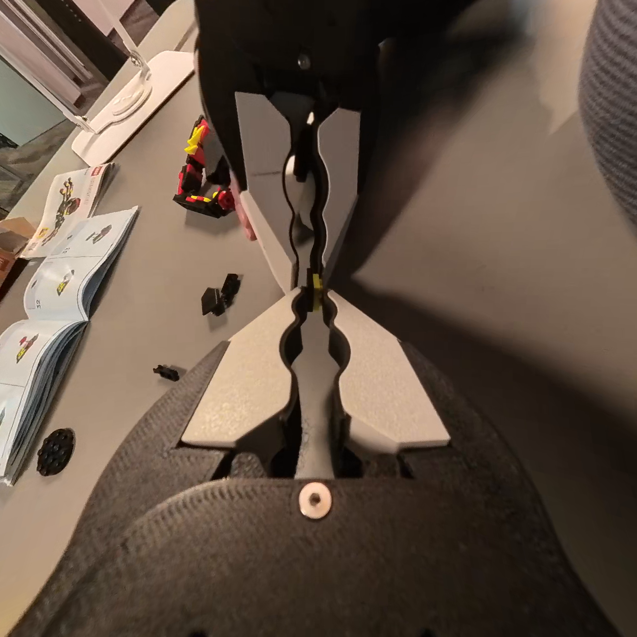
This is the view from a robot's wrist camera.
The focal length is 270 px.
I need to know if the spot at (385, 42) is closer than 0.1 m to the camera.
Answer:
Nope.
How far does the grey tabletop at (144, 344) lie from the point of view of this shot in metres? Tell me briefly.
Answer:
It's roughly 0.213 m from the lens.
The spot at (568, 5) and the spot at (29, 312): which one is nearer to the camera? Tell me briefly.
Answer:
The spot at (568, 5) is closer to the camera.
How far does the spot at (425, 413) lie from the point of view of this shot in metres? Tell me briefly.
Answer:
I'd say 0.071 m.
